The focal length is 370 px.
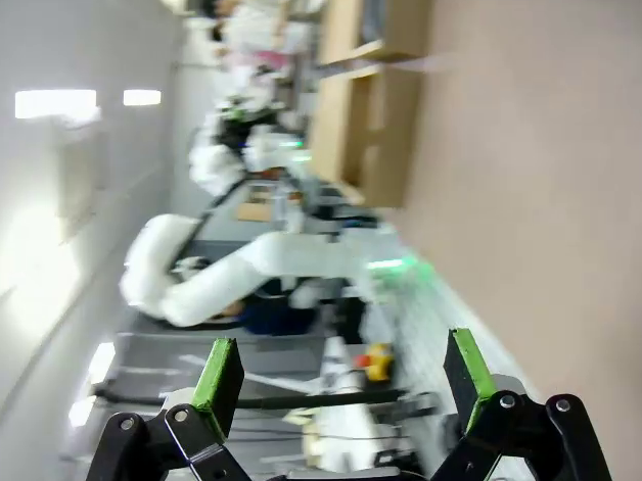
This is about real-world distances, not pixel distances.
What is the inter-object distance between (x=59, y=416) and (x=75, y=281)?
1160 mm

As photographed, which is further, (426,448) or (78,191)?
(78,191)

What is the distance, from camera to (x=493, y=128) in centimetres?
40.2

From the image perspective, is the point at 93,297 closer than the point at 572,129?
No

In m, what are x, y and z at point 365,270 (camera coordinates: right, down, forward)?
(0.114, 0.076, 0.946)

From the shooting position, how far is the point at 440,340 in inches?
29.52

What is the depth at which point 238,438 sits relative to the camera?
3.379 meters

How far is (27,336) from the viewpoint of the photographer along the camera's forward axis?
6.301 feet

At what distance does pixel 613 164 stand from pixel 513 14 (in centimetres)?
22.8

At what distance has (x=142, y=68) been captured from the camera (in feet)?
12.256

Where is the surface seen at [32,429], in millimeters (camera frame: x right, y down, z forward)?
(-2042, 1325, 1801)

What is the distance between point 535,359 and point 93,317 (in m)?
3.714

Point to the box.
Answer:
(371,96)

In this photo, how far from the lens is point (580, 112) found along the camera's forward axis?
0.266 meters

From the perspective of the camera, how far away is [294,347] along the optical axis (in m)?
4.278

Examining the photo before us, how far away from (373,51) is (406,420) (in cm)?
82.6

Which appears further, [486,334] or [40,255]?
[40,255]

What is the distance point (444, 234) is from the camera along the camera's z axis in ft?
1.690
